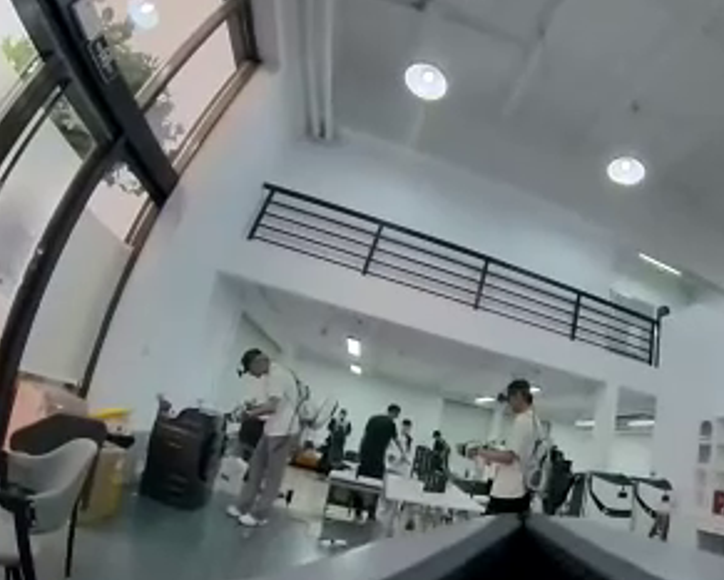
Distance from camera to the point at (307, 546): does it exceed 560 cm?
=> No
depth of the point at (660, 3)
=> Maybe 236.8 cm.
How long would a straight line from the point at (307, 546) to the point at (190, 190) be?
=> About 330.5 cm, straight-line.
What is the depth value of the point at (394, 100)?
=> The point at (394, 100) sits about 461.6 cm away.
